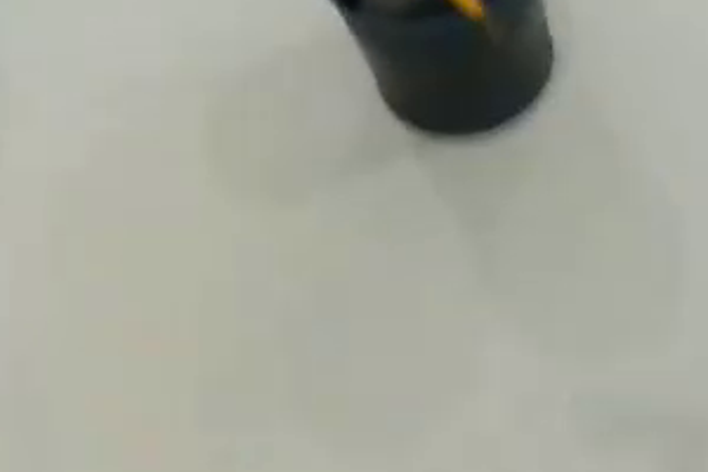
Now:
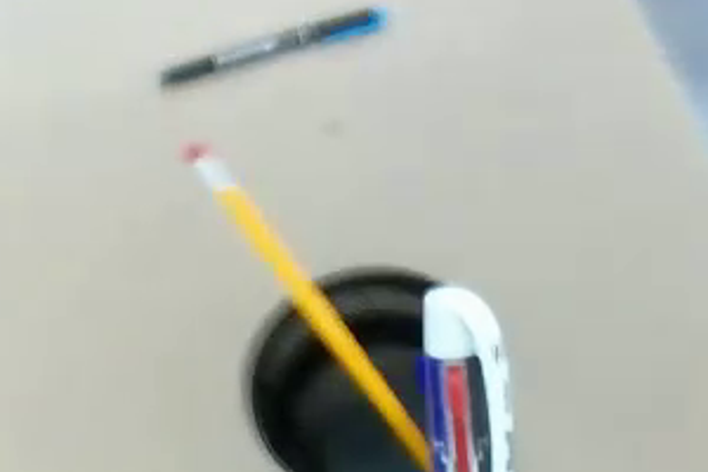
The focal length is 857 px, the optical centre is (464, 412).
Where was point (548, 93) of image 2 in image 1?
out of view
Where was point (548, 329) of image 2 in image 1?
out of view
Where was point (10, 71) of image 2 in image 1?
out of view
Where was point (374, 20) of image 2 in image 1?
out of view
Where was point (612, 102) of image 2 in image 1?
out of view
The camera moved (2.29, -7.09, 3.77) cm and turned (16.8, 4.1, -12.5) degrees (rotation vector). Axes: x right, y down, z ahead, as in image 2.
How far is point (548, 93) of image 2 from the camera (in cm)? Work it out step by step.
Same point in image 1: out of view, so can't triangulate
Depth ≈ 42.8 cm
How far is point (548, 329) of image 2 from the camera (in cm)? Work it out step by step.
Same point in image 1: out of view, so can't triangulate
Depth ≈ 37.7 cm
